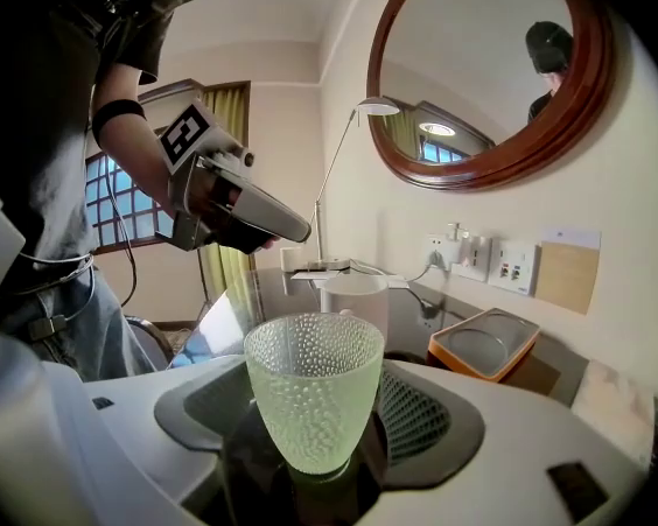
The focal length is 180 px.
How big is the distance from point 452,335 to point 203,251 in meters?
1.634

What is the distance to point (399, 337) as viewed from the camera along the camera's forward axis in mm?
243

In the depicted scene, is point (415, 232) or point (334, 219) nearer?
point (415, 232)

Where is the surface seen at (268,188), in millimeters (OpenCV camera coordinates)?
(-455, -580, 1253)

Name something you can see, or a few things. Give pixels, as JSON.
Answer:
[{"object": "green dimpled glass cup", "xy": [314, 376]}]

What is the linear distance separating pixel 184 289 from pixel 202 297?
0.204 meters

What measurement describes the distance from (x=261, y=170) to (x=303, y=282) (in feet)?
3.681

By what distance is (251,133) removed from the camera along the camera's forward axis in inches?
44.73

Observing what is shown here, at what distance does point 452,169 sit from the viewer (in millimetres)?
328

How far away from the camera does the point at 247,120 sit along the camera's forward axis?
1108mm

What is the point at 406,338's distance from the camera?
238 mm

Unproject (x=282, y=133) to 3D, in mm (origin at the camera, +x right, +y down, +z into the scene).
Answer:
(-348, -1031, 1191)

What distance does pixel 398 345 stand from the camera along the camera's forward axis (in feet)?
0.735

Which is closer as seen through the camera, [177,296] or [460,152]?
[460,152]

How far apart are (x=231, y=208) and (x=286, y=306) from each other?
0.264m

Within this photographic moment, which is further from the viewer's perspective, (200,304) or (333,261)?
(200,304)

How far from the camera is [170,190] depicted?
12.7cm

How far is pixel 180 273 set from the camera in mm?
1356
